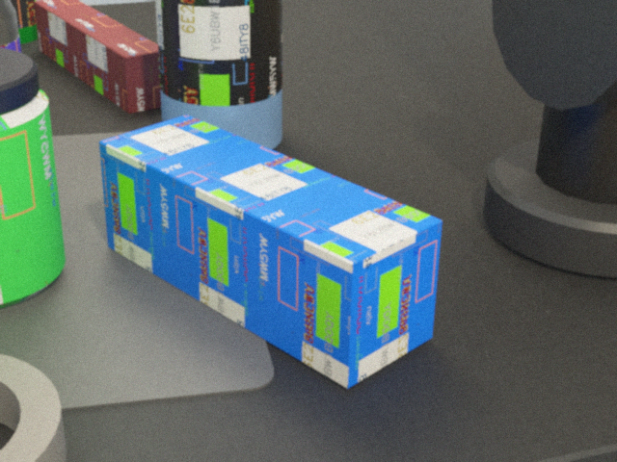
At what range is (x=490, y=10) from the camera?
1.085m

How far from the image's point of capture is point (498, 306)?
53.6 centimetres

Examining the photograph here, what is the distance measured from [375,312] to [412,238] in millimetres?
38

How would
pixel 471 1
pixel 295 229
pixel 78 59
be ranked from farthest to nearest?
pixel 471 1, pixel 78 59, pixel 295 229

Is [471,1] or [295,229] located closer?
[295,229]

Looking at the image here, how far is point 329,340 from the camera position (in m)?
0.463

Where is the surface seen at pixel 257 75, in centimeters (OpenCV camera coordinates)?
(-3.5, -10.7, 68.6)

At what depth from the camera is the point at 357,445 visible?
43.2 cm

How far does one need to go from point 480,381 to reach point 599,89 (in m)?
0.166

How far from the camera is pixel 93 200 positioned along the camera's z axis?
0.642m

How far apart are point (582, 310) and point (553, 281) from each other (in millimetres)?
32

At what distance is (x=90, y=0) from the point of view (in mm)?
4589

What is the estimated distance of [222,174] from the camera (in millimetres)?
516

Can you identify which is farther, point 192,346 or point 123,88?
point 123,88

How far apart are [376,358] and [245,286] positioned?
7.6cm

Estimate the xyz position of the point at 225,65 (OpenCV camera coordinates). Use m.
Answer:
(-0.056, -0.111, 0.673)

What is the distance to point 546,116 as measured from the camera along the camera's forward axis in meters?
0.587
